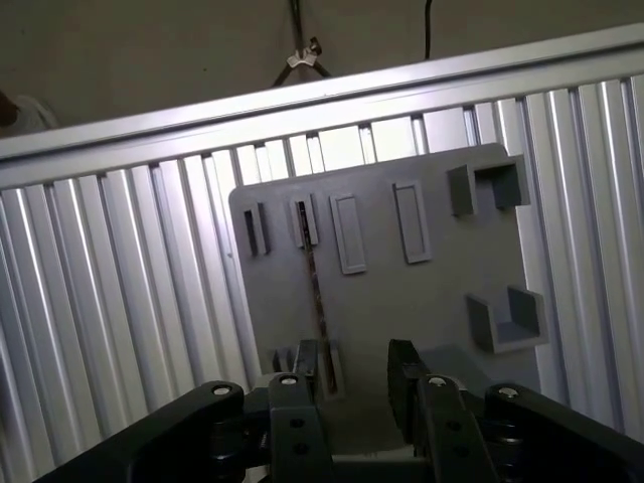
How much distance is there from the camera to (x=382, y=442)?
0.304 m

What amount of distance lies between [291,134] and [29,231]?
20.9 centimetres

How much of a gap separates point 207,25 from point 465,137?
96.9 centimetres

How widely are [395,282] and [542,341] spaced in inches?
4.10

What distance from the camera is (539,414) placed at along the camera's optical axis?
0.324ft

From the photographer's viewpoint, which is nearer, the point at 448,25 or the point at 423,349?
the point at 423,349

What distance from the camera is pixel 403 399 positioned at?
0.124 m

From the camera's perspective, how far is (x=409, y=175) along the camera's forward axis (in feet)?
0.944

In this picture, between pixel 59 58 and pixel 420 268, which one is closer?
pixel 420 268

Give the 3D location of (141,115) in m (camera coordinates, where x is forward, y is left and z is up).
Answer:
(0.290, 0.133, 0.096)

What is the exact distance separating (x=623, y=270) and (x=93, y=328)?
1.342 ft

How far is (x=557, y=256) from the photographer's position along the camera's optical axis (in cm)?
30.2

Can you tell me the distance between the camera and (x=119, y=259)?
0.300 m

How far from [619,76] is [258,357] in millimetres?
344

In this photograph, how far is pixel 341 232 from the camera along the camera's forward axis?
28.4cm

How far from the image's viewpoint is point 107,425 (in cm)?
30.5

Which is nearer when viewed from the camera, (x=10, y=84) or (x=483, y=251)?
(x=483, y=251)

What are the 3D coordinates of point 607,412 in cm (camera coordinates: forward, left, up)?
(31.0, -22.5, -13.1)

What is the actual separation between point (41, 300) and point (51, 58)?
1.034m

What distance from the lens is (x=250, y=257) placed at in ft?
0.954

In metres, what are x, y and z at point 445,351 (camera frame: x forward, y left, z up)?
(0.297, -0.092, -0.079)
